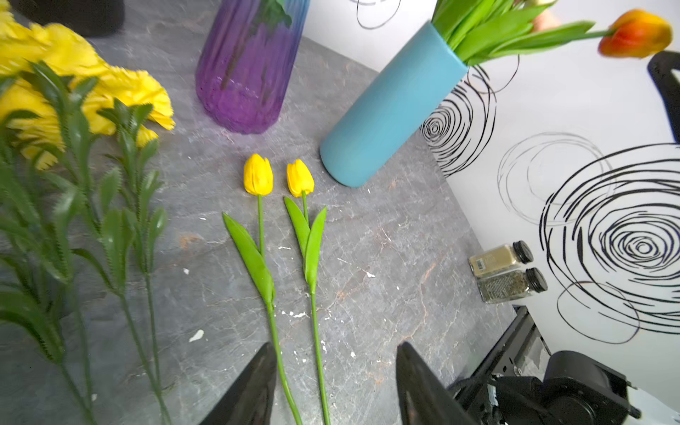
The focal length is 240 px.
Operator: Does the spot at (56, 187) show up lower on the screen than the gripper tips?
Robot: No.
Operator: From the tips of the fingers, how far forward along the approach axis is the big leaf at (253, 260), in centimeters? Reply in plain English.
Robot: Projected onto the approach axis, the distance from the fingertips to the big leaf at (253, 260) comes to 13.9 cm.
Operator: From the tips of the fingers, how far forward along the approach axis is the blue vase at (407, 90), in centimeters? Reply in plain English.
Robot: Projected onto the approach axis, the distance from the fingertips to the blue vase at (407, 90) comes to 24.9 cm.
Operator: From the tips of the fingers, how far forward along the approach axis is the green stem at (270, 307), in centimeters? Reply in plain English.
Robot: Projected onto the approach axis, the distance from the fingertips to the green stem at (270, 307) comes to 11.2 cm.
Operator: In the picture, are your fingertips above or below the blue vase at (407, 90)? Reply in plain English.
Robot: In the picture, the fingertips are below the blue vase at (407, 90).
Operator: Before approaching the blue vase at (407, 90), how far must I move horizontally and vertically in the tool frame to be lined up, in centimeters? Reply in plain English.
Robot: To center the blue vase at (407, 90) on the tool axis, the gripper moves 8.2 cm to the right and 8.4 cm up.
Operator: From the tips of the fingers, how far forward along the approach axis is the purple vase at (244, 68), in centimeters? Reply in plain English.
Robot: Projected onto the approach axis, the distance from the fingertips to the purple vase at (244, 68) comes to 23.6 cm.
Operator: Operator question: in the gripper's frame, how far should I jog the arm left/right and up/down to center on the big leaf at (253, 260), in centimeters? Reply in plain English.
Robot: The in-plane displacement from the gripper axis to the big leaf at (253, 260) amounts to 8.8 cm to the left and 6.3 cm down.
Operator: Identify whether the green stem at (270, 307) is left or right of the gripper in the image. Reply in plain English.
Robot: The side of the gripper that the green stem at (270, 307) is on is the left.
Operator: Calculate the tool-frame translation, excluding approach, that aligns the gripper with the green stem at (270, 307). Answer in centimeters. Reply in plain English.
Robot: The in-plane displacement from the gripper axis to the green stem at (270, 307) amounts to 6.8 cm to the left and 9.7 cm down.
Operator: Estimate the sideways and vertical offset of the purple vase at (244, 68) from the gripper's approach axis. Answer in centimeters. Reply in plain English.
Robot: In the gripper frame, pointing the fingers straight at the purple vase at (244, 68) calls for a shift of 10.1 cm to the left and 10.4 cm up.
